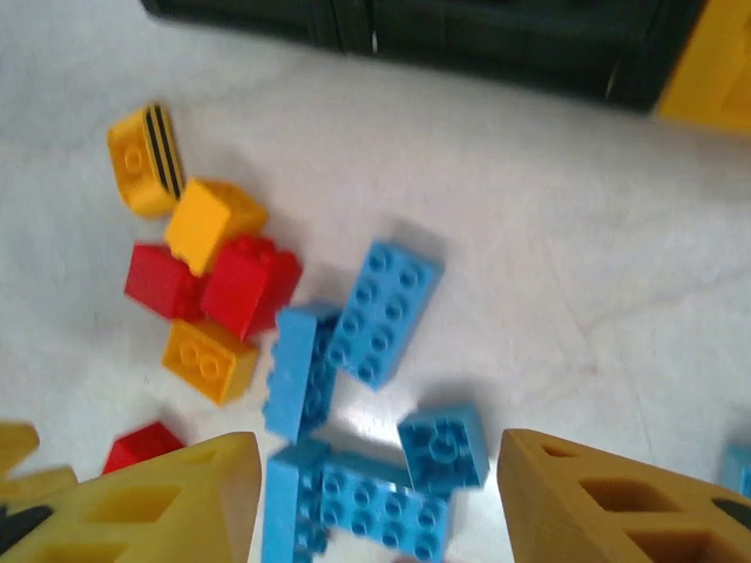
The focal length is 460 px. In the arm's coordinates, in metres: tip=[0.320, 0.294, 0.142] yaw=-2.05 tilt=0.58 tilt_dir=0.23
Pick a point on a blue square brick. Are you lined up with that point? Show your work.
Blue square brick: pixel (444, 446)
Spot straight below the gripper: (485, 350)
Gap right in the picture ≈ -0.018 m
Gap up in the picture ≈ -0.044 m
Picture right, in the arm's axes = (cos(yaw), sin(yaw)) = (cos(-2.05), sin(-2.05)) = (-0.461, -0.887)
Picture up, in the arm's axes = (-sin(yaw), cos(yaw)) = (0.887, -0.461)
Move = gap right × picture right + gap up × picture up = -0.018 × (-0.461, -0.887) + (-0.044) × (0.887, -0.461) = (-0.031, 0.036) m
Target = tip + move = (0.320, 0.294) + (-0.031, 0.036) = (0.289, 0.330) m
Distance to move = √((-0.031)² + 0.036²) = 0.048 m
Lined up (within 0.02 m)? 0.048 ≥ 0.02, so no
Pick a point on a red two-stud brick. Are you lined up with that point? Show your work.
Red two-stud brick: pixel (254, 280)
Spot straight below the gripper: (485, 350)
Gap right in the picture ≈ -0.104 m
Gap up in the picture ≈ 0.033 m
Picture right, in the arm's axes = (cos(yaw), sin(yaw)) = (cos(-2.05), sin(-2.05)) = (-0.461, -0.887)
Picture up, in the arm's axes = (-sin(yaw), cos(yaw)) = (0.887, -0.461)
Move = gap right × picture right + gap up × picture up = -0.104 × (-0.461, -0.887) + 0.033 × (0.887, -0.461) = (0.077, 0.077) m
Target = tip + move = (0.320, 0.294) + (0.077, 0.077) = (0.397, 0.371) m
Distance to move = √(0.077² + 0.077²) = 0.109 m
Lined up (within 0.02 m)? 0.109 ≥ 0.02, so no
